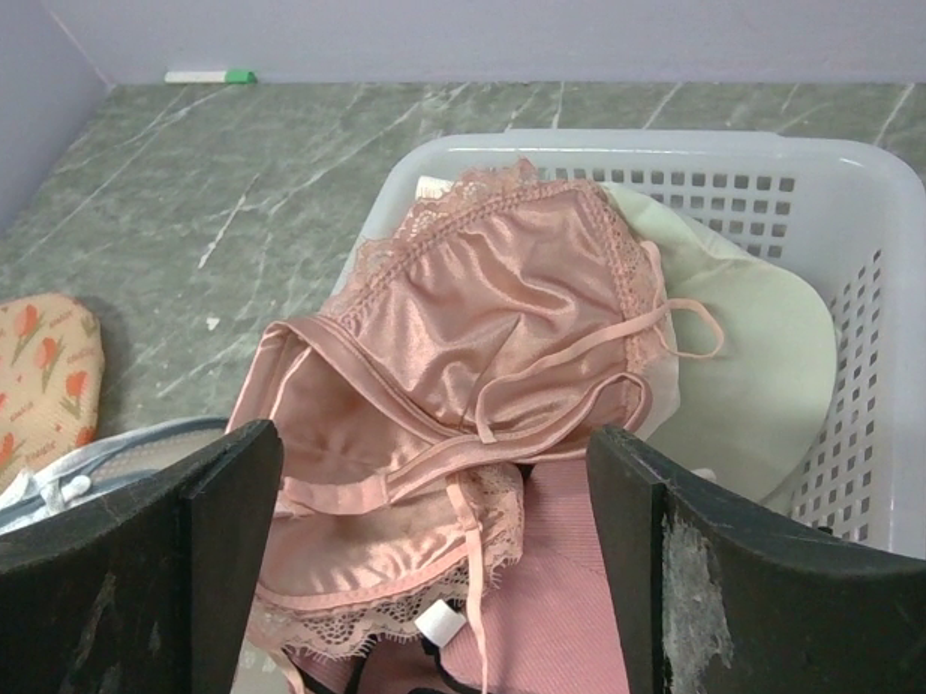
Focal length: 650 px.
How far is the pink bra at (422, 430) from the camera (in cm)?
28.1
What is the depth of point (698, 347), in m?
0.313
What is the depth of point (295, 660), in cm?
25.4
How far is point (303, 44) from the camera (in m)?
0.603
